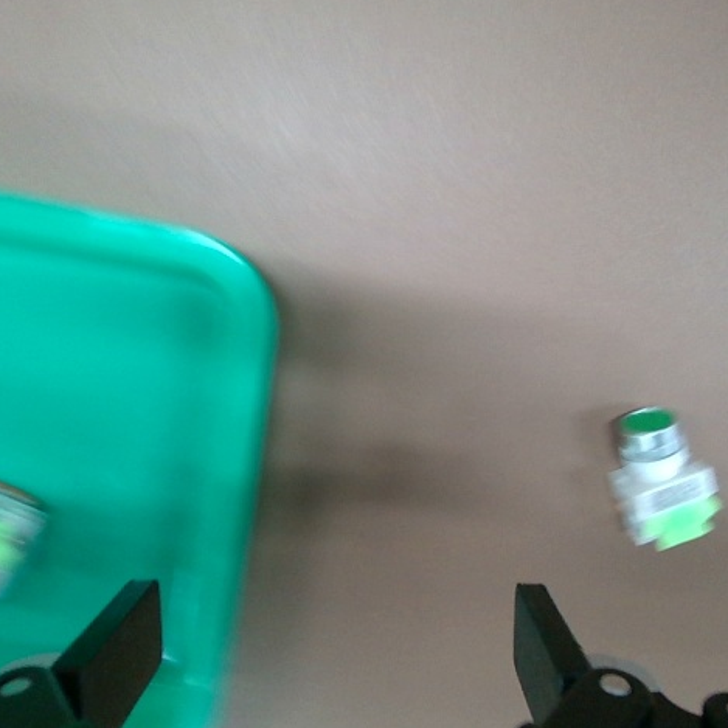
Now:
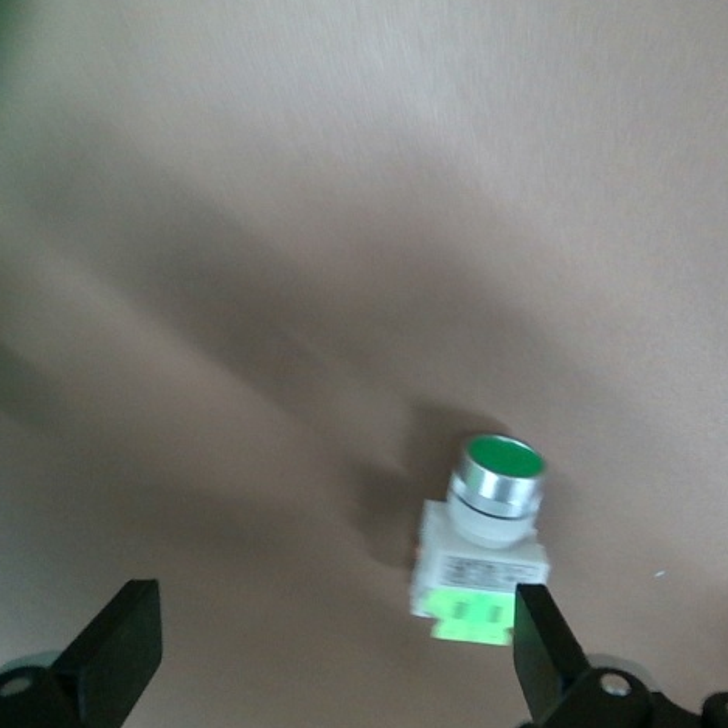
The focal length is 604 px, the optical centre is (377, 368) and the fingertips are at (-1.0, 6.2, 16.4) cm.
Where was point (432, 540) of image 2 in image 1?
[628, 492]
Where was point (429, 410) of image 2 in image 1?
[584, 417]
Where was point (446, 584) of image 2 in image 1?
[653, 512]
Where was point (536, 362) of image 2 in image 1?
[634, 357]
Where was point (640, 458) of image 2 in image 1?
[727, 380]
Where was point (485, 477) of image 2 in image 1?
[640, 440]
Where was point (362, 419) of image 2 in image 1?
[547, 443]
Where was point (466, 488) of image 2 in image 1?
[631, 452]
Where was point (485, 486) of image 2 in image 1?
[643, 445]
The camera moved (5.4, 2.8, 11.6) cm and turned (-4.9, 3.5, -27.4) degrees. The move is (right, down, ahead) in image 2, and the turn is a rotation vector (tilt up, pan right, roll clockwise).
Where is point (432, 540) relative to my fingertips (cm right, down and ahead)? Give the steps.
Match in image 1: (628, 492)
Lens distortion: small
With the camera's turn undone = (628, 492) rotated by (4.9, -3.5, 27.4) degrees = (513, 527)
Disparity in x = 513 - 432 = 81 px
Pixels from centre = 513 - 377 = 136 px
Depth = (focal length * move right - pixels from centre * move ahead) / disparity = (604 * 5.4 - 136 * 11.6) / 81 = (3261.6 - 1577.6) / 81 = 1684 / 81 = 20.8 cm
Right of the camera = (x - centre x) * depth / focal length = (432 - 377) * 20.8 / 604 = 1.9 cm
Down from the camera = (y - centre y) * depth / focal length = (540 - 368) * 20.8 / 604 = 5.9 cm
From the fingertips = (right, down, depth) - fingertips = (1.9, 5.9, 20.8) - (-1.0, 6.2, 16.4) = (2.9, -0.3, 4.4) cm
Would closing now pinch that exact spot? no
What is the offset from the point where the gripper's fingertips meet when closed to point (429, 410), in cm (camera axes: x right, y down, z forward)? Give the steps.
Match in image 1: (584, 417)
Lens distortion: small
With the camera's turn undone = (584, 417) rotated by (4.9, -3.5, 27.4) degrees = (511, 446)
Disparity in x = 511 - 429 = 82 px
Pixels from centre = 511 - 377 = 134 px
Depth = (focal length * move right - pixels from centre * move ahead) / disparity = (604 * 5.4 - 134 * 11.6) / 82 = (3261.6 - 1554.4) / 82 = 1707.2 / 82 = 20.8 cm
Right of the camera = (x - centre x) * depth / focal length = (429 - 377) * 20.8 / 604 = 1.8 cm
Down from the camera = (y - centre y) * depth / focal length = (410 - 368) * 20.8 / 604 = 1.4 cm
From the fingertips = (right, down, depth) - fingertips = (1.8, 1.4, 20.8) - (-1.0, 6.2, 16.4) = (2.8, -4.8, 4.4) cm
Would closing now pinch that exact spot? no
